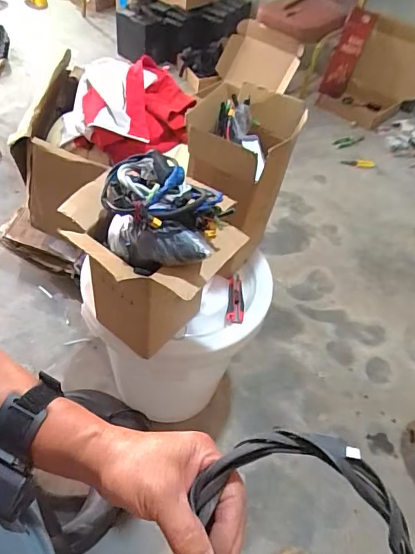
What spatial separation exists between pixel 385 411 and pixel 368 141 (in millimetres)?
1525

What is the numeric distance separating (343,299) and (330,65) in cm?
143.9

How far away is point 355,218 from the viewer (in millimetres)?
2141

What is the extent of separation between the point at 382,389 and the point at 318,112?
168.6cm

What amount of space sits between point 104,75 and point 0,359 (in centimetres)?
116.5

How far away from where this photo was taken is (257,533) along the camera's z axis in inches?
46.47

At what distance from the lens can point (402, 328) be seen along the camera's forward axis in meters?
1.729

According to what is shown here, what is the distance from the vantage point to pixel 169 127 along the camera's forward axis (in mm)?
1277

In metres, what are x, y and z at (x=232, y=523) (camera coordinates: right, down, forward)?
(0.016, 0.170, 0.299)

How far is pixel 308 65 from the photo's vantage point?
2.609 metres

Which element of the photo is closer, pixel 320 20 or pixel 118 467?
pixel 118 467

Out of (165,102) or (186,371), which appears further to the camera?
(165,102)

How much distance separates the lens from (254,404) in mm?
1500

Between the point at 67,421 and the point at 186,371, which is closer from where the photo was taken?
the point at 67,421

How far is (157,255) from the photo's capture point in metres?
0.733

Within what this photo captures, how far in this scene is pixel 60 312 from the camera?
1672 millimetres

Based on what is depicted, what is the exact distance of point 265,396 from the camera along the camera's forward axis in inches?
59.24

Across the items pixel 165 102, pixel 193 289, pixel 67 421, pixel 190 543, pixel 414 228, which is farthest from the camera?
pixel 414 228

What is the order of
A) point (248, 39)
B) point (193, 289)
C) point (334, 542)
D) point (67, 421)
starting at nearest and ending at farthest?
point (67, 421), point (193, 289), point (334, 542), point (248, 39)

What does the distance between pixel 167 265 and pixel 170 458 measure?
466 millimetres

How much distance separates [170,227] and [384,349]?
47.41 inches

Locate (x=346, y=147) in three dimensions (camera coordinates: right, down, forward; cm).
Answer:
(66.2, -63.8, 247.7)

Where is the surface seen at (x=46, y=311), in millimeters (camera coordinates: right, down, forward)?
(-612, 128, 1585)
